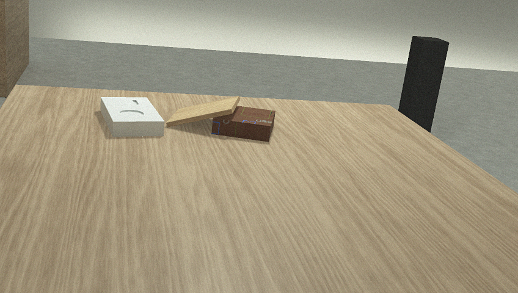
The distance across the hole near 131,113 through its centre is 3.8 cm.
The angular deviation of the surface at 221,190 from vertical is 90°.
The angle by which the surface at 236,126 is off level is 90°.
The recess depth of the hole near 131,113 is 0.3 cm.
